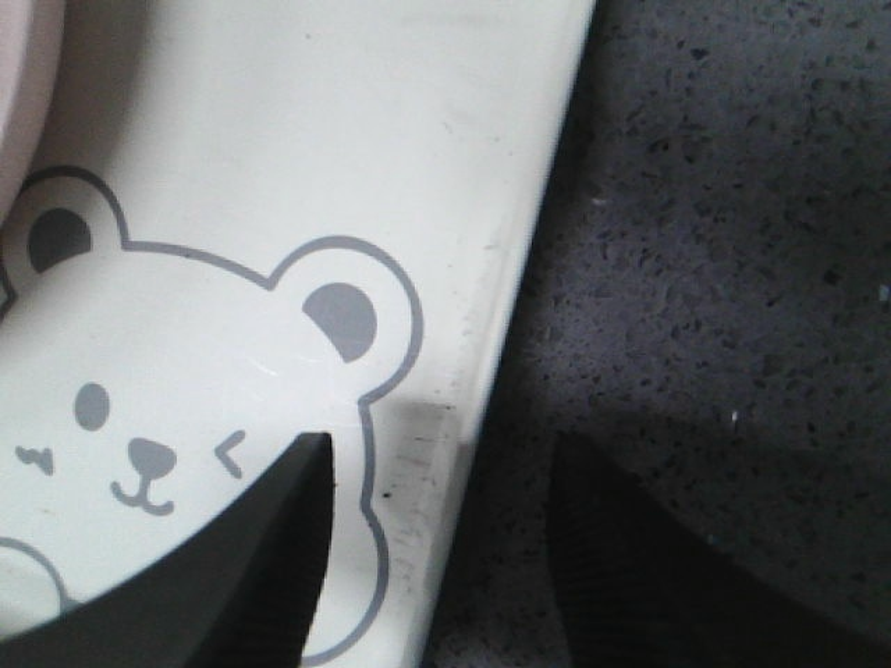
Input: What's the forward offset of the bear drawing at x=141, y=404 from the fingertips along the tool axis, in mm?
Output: 35 mm
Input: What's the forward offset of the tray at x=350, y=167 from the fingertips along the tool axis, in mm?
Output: 42 mm
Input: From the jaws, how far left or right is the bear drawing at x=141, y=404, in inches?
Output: Left by 2.6 in
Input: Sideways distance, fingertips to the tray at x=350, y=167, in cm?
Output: Left by 1.9 cm
